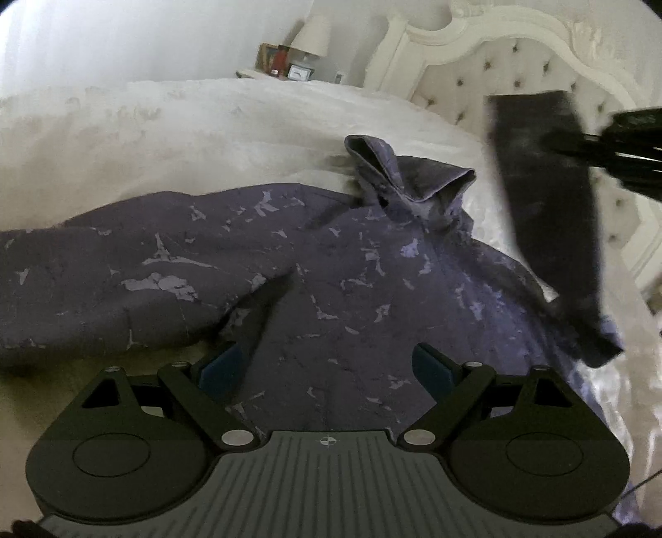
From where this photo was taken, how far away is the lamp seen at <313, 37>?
120.4 cm
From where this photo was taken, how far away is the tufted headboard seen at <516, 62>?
87.7 cm
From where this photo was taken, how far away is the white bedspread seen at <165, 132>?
30.7 cm
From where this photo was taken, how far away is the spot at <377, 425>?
16.0 cm
